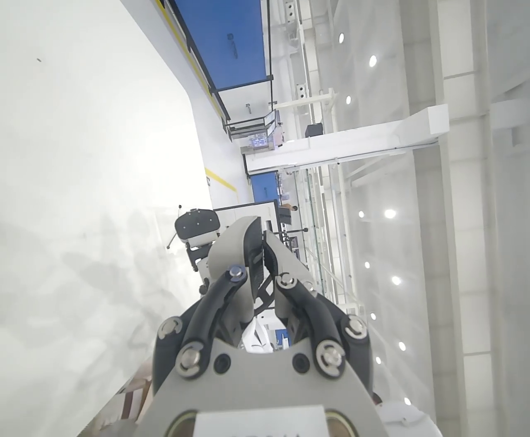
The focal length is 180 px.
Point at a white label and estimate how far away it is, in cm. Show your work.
Pixel: (293, 421)
Endpoints: (196, 421), (325, 421)
Apparent span = 325 - 196 = 129 px
True span ≈ 3.2 cm
Distance = focal length · true span / apparent span = 180 · 3.2 / 129 = 4.5 cm
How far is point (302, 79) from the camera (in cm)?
373.5
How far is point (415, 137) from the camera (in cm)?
253.5
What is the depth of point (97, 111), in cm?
24.0
